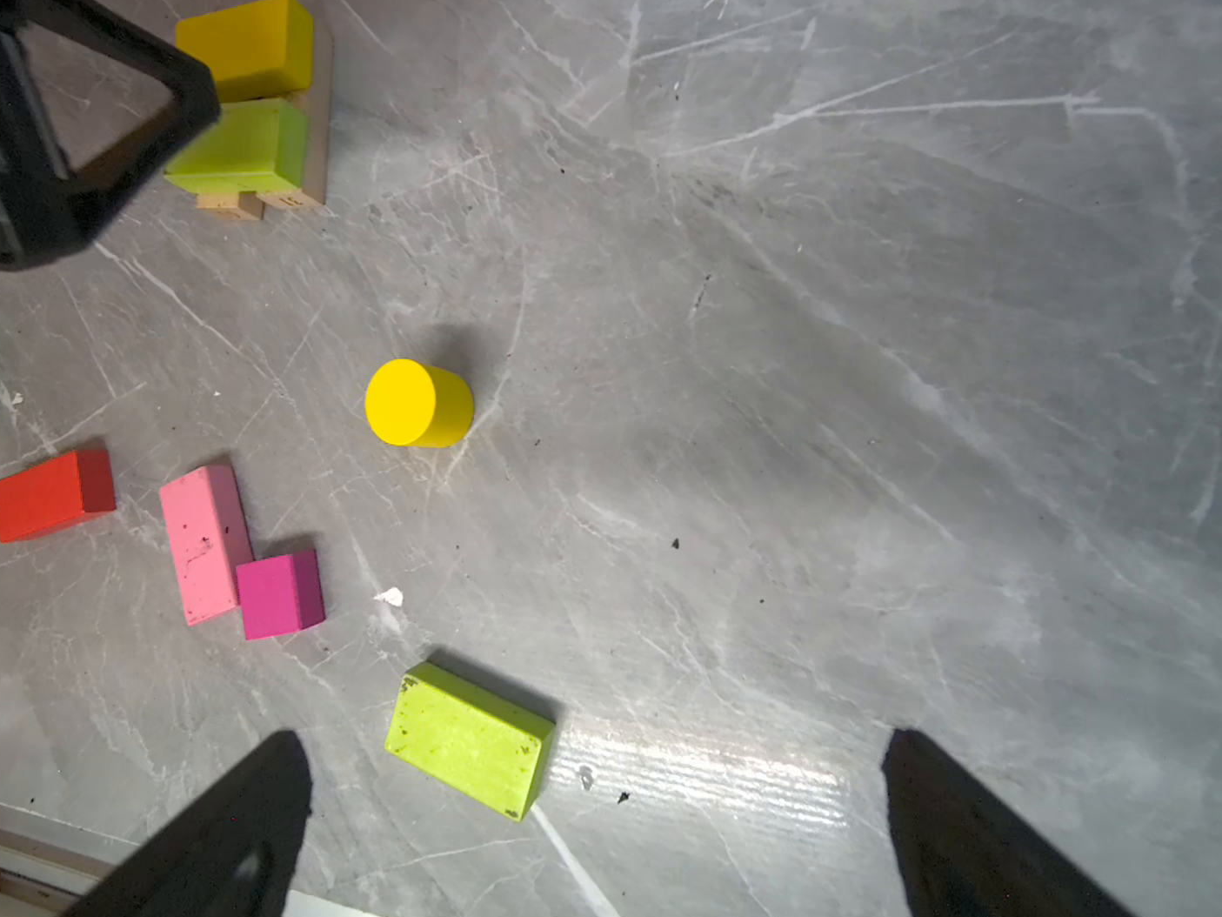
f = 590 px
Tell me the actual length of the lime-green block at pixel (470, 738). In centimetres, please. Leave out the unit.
6.2
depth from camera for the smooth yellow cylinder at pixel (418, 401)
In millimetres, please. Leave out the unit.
213
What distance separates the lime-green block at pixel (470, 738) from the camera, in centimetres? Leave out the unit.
21.7
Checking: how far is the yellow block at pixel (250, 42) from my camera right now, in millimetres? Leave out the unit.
245
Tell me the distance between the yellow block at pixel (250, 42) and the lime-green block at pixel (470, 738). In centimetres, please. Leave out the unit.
27.8
